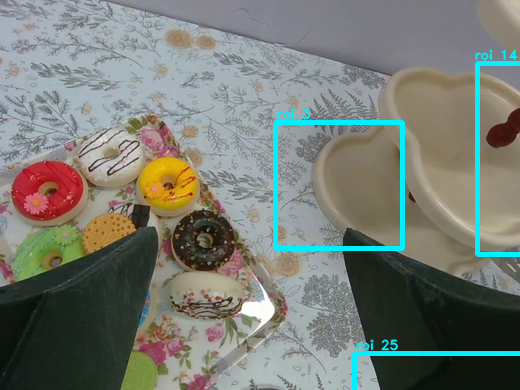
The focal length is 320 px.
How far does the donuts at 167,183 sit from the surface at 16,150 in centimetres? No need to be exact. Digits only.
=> 17
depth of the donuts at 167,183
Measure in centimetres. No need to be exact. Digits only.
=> 35
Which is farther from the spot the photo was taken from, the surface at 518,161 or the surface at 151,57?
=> surface at 151,57
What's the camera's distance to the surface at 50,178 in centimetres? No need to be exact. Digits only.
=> 31
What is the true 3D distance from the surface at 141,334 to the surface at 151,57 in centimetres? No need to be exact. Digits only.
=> 36
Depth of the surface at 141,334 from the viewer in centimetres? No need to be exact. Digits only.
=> 30
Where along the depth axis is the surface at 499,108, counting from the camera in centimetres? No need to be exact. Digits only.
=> 37
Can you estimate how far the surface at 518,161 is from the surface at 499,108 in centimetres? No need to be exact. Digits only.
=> 8
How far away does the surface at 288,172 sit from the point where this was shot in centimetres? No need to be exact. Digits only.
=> 43
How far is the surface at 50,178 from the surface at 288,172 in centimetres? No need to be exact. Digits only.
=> 27
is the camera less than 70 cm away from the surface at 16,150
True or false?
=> True
